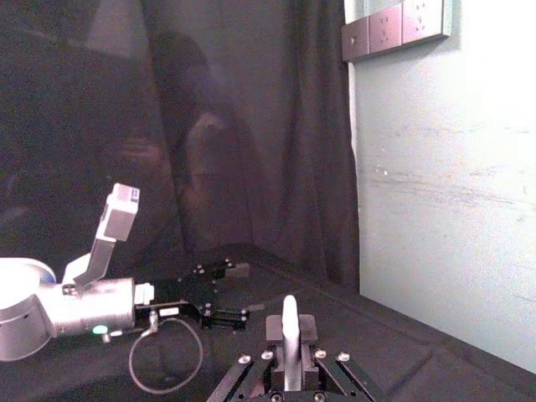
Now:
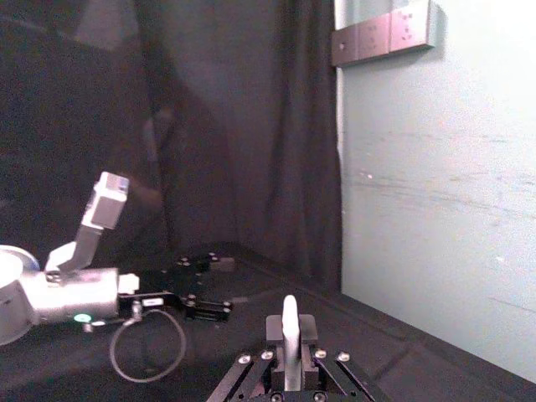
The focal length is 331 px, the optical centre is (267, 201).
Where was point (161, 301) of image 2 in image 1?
[177, 311]
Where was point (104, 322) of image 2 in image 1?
[122, 332]
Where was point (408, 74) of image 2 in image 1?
[423, 66]
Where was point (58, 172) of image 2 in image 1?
[73, 180]
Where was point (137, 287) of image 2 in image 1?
[153, 297]
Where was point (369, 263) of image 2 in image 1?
[387, 261]
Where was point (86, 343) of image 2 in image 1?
[105, 353]
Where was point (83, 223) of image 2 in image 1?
[96, 236]
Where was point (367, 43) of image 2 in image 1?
[378, 36]
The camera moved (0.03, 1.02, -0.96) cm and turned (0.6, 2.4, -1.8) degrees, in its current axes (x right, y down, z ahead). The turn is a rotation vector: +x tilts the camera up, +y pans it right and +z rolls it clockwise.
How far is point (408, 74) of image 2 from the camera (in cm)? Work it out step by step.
Same point in image 1: (423, 66)
Lens distortion: small
Corrected for the turn = (423, 66) rotated by (-0.6, -2.4, 1.8) degrees = (410, 77)
Shift in y = 77 - 74 = 3 px, too small to triangulate
Depth by eye ≈ 76.9 cm
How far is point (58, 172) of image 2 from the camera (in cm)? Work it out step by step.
Same point in image 1: (73, 180)
Lens distortion: small
Corrected for the turn = (73, 180) rotated by (-0.6, -2.4, 1.8) degrees = (55, 177)
Shift in y = 177 - 172 = 5 px, too small to triangulate
Depth by eye ≈ 72.7 cm
